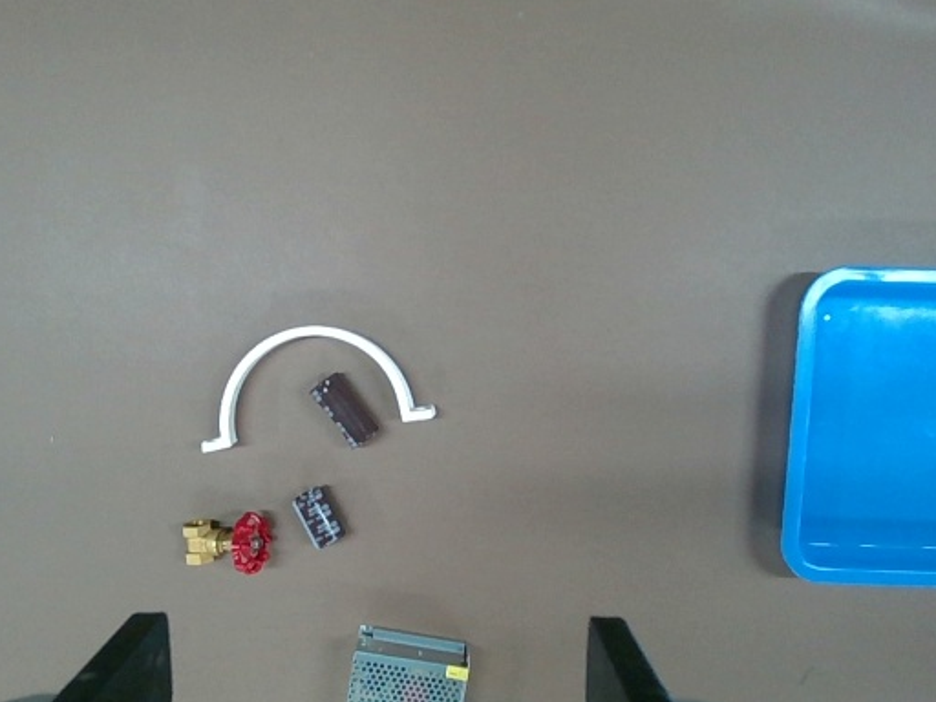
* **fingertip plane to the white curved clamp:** 0.429 m
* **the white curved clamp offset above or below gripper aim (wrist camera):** up by 0.005 m
